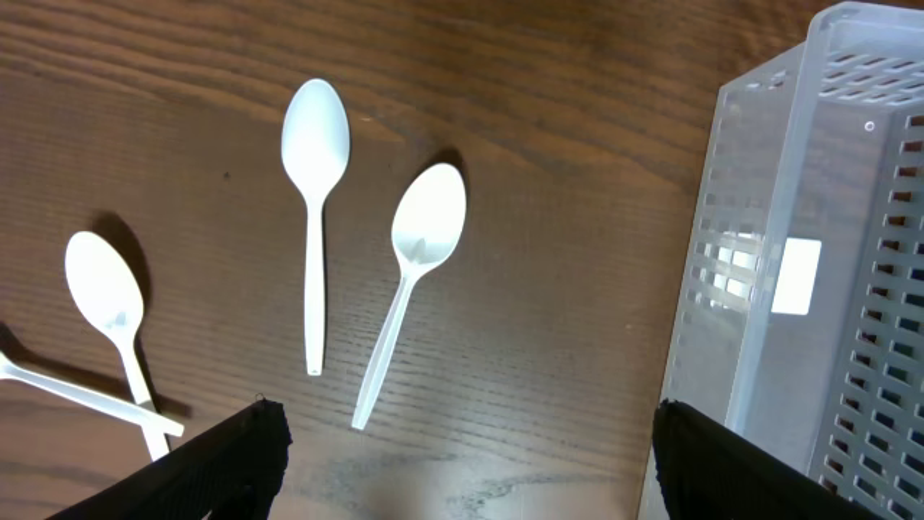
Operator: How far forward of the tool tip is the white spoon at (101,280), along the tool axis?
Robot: About 16 centimetres.
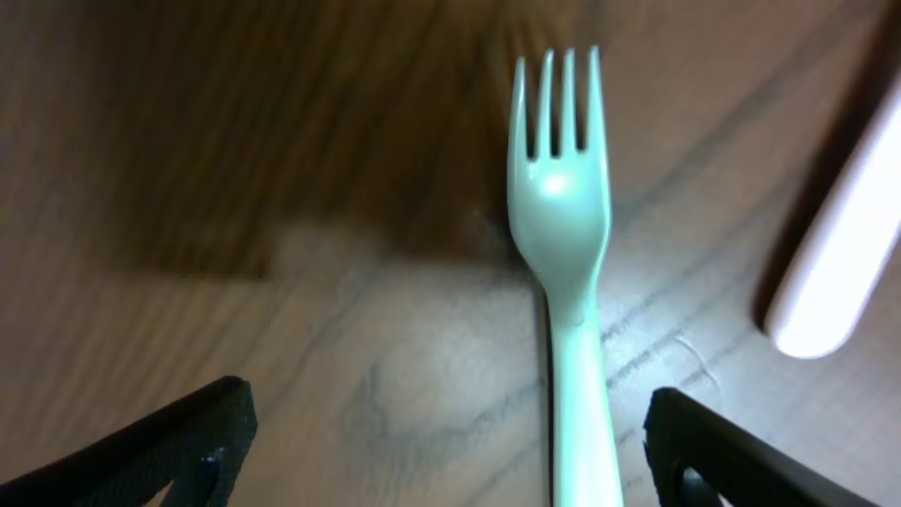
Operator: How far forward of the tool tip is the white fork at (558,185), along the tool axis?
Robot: About 4 centimetres.
